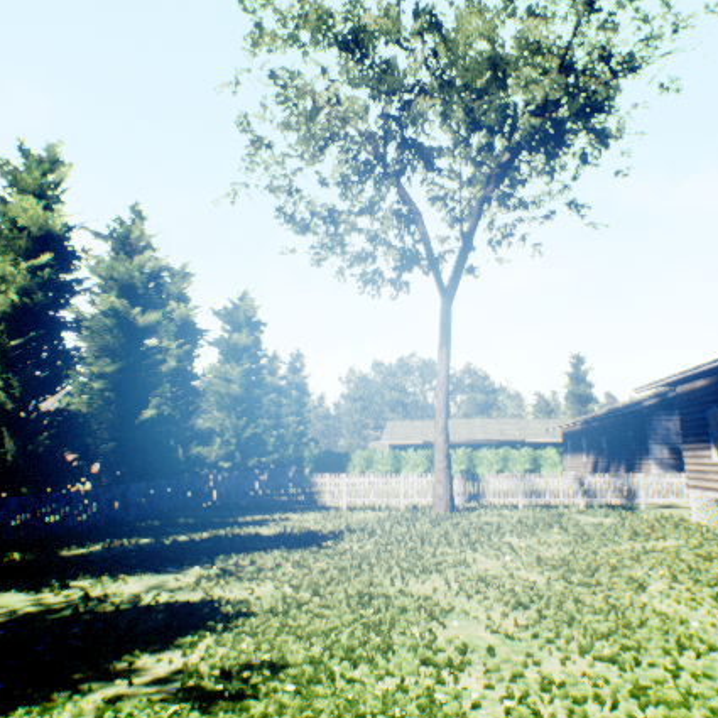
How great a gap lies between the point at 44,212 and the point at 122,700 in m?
17.5

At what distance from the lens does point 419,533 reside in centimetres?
1520

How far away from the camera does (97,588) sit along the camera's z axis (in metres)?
9.48

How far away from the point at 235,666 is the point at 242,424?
32.0 m

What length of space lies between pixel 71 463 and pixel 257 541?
22.8 feet

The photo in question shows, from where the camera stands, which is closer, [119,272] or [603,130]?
[119,272]

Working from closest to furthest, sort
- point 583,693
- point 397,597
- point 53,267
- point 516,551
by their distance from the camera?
1. point 583,693
2. point 397,597
3. point 516,551
4. point 53,267

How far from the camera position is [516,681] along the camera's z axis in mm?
5236

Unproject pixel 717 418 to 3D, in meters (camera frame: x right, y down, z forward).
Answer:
(12.09, 1.98, 17.31)

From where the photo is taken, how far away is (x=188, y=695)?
16.9ft

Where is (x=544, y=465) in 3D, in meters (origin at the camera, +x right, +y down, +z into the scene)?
(16.29, 9.19, 46.18)

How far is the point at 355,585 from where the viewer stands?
9.24 m

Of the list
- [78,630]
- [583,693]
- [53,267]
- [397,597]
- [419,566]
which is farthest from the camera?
[53,267]

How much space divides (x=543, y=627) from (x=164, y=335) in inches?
1001

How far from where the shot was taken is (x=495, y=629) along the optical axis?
6694mm

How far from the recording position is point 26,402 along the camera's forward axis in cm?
1714

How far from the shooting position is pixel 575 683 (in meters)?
5.10

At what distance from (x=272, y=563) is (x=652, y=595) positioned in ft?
22.7

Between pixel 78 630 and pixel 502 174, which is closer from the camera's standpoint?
pixel 78 630

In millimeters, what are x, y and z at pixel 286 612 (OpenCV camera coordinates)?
(-970, 3501, 7791)

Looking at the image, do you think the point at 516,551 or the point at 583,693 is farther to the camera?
the point at 516,551

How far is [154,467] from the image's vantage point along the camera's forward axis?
2166cm

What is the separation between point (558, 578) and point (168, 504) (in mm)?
16999
